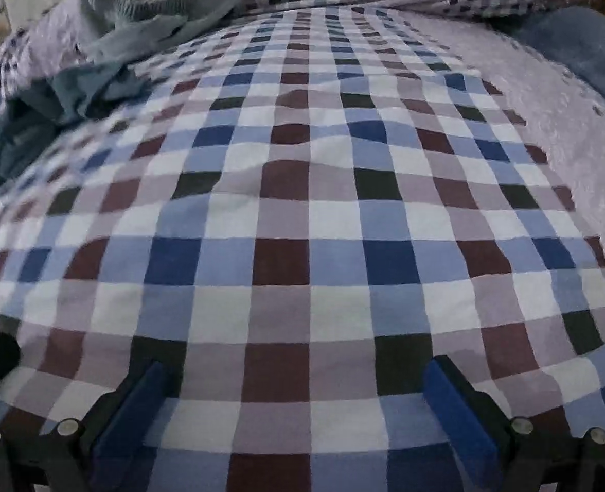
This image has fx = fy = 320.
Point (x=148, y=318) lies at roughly 119 mm from the camera.
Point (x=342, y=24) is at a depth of 405 mm.
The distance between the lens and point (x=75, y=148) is 230 mm.
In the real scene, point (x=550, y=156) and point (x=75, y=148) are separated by 413 mm, point to point.
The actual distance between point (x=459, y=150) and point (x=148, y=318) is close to 210 mm.
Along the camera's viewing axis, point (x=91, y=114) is 255 mm out.
